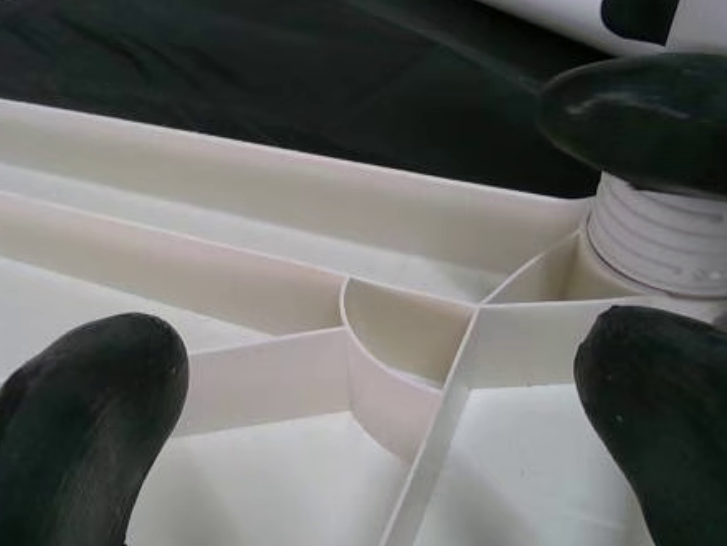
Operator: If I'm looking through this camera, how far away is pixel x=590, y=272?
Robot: 18.5 cm
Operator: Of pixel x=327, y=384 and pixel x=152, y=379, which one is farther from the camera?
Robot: Pixel x=327, y=384
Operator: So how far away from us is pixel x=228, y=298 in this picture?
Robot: 21.7 cm
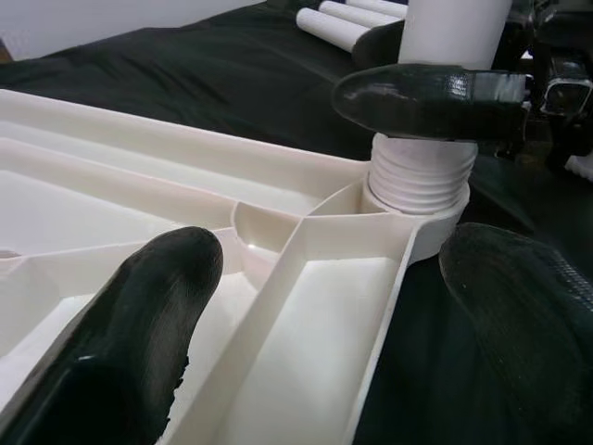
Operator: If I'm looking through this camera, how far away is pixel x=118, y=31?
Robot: 47.5 cm
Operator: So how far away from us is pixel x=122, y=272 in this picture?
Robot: 7.2 cm
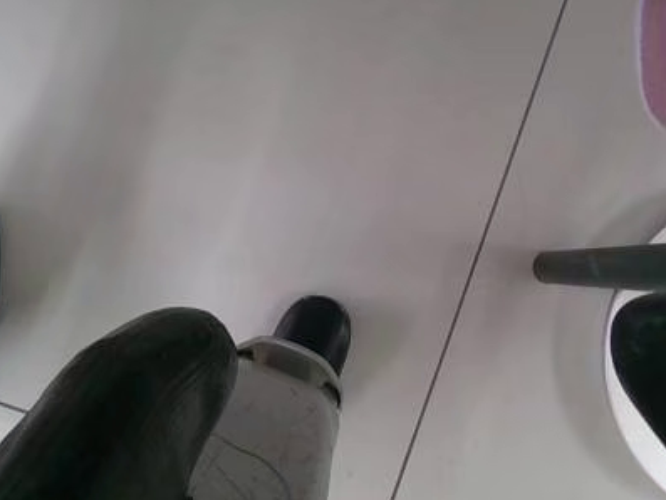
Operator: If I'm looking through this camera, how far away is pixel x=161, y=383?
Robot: 7.9 cm
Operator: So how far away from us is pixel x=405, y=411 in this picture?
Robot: 61.7 cm
